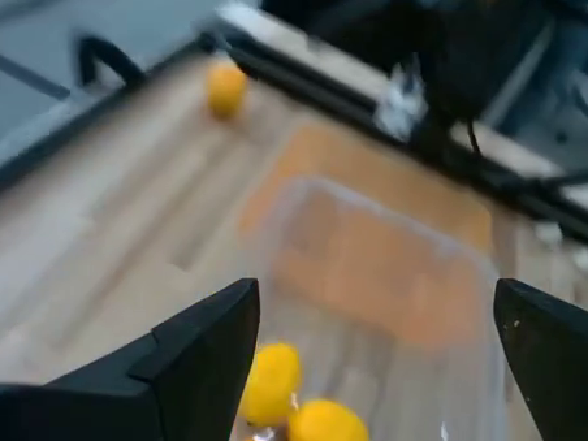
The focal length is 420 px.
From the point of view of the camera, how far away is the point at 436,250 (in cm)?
33.1

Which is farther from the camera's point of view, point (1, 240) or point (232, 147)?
point (232, 147)

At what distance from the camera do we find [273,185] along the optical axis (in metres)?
0.52

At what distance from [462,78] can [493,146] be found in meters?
0.22

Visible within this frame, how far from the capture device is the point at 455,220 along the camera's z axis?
1.826ft

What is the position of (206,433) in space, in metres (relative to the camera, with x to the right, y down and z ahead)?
(-0.016, 0.039, 0.077)

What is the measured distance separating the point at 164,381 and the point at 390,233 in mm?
289

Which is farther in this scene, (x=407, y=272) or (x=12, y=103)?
(x=12, y=103)

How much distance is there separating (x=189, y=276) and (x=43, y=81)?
5.667 ft

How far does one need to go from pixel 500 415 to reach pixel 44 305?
0.36 metres

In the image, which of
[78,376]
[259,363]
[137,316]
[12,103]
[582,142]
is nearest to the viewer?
[78,376]

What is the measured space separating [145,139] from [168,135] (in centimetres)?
2.7

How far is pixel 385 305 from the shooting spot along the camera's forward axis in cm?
41.1

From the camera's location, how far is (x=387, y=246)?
0.35 m

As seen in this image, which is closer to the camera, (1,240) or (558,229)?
(1,240)

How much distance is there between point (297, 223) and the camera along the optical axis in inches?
14.18

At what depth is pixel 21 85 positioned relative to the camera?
1738 mm

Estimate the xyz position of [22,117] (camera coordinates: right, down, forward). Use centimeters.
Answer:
(-96.9, -37.0, 163.8)

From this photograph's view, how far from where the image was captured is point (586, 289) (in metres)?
0.54

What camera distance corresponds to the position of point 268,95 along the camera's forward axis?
62.6 centimetres

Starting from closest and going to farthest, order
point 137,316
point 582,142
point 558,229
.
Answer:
point 137,316 < point 558,229 < point 582,142

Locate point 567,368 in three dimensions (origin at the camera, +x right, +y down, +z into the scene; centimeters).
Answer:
(5.0, 2.7, 7.1)

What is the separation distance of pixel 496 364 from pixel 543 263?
36.2cm
